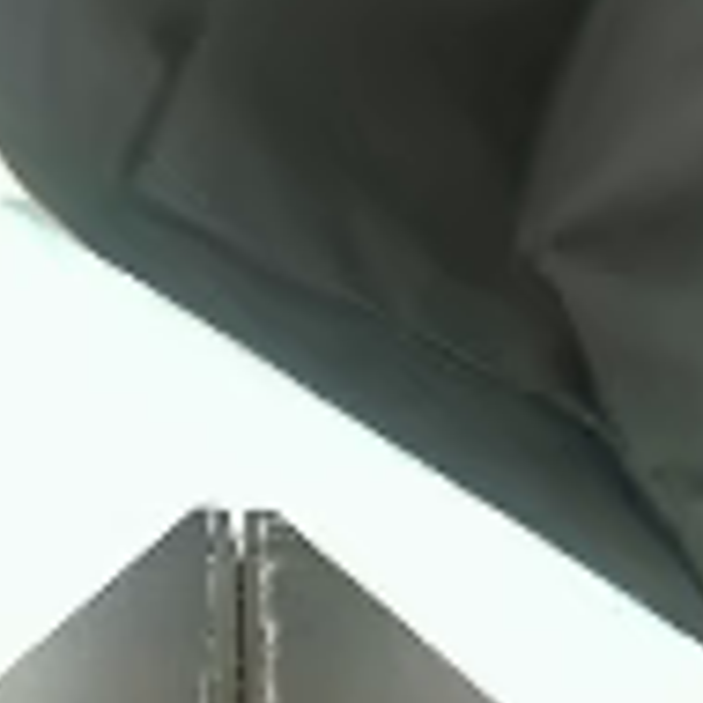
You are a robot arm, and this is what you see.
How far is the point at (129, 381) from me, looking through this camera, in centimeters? approximately 40.6 cm
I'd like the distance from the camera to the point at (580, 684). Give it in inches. approximately 18.8 in
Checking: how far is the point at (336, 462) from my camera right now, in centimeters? approximately 43.8 cm
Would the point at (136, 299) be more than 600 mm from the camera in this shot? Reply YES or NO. NO
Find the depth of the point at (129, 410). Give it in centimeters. approximately 40.6 cm
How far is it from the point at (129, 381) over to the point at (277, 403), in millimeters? approximately 41 mm
